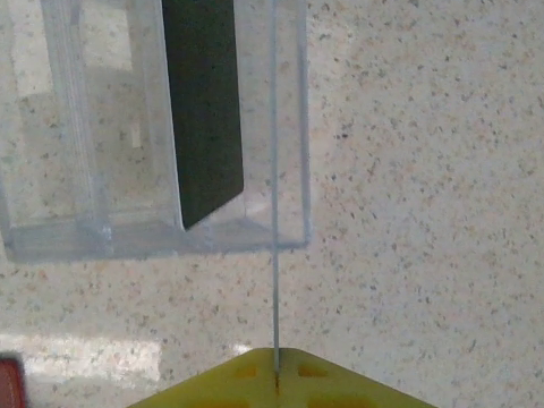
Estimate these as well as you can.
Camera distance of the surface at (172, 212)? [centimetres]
It's roughly 20.1 cm from the lens.
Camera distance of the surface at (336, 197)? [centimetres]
It's roughly 21.8 cm from the lens.
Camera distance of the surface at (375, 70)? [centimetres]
It's roughly 20.8 cm from the lens.
